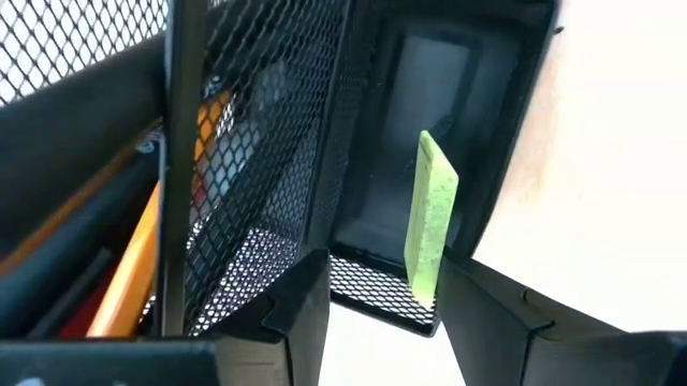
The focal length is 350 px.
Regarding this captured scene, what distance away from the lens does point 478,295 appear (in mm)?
75

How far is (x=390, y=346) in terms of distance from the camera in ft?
0.525

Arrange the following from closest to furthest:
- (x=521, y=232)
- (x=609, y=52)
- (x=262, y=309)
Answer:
(x=262, y=309) < (x=609, y=52) < (x=521, y=232)

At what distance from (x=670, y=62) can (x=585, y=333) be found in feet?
0.323

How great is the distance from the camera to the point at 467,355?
8.2 cm

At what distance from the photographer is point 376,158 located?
13.9 centimetres

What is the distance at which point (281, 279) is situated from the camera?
80 millimetres

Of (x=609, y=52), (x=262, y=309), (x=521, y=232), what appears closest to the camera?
(x=262, y=309)

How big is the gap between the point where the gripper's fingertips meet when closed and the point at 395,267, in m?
0.042

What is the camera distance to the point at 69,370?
36 millimetres

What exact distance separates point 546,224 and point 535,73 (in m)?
0.054

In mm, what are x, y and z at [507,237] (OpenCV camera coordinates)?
(61, 15, 131)

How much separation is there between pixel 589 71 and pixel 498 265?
74 mm

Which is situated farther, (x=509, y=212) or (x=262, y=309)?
(x=509, y=212)

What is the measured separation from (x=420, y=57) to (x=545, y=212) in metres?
0.072

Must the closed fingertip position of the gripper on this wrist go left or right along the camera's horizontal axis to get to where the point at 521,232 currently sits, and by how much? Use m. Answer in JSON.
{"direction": "right", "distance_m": 0.055}

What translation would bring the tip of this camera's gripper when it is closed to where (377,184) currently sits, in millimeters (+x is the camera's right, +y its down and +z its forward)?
(2, -24, 32)

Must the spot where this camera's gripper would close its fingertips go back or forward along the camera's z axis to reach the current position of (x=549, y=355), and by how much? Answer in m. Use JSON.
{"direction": "back", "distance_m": 0.056}

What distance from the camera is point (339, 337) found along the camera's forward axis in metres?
0.168

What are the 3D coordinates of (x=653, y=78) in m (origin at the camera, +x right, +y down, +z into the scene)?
(0.095, -0.036, 0.106)

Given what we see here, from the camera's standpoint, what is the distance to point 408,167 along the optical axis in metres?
0.136

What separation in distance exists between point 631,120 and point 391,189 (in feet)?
0.270

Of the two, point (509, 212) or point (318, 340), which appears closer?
point (318, 340)

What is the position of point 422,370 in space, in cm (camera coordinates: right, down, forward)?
(3.5, 7.9, 15.8)

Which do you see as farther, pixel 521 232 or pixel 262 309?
pixel 521 232

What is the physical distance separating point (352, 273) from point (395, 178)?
0.153 ft

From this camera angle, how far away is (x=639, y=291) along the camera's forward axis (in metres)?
0.122
